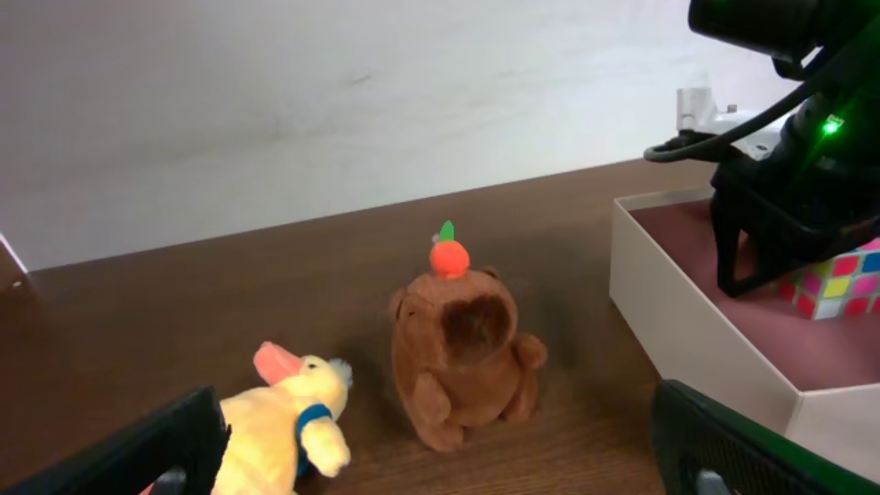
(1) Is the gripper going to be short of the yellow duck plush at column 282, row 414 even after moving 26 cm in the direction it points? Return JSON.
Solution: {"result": false}
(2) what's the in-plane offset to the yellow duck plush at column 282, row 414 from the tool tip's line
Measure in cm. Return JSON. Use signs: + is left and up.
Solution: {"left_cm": 9.3, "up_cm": -13.0}
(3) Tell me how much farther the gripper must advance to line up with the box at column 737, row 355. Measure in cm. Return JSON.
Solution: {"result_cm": 9.7}
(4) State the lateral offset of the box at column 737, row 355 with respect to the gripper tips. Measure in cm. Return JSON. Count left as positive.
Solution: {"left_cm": -14.2}
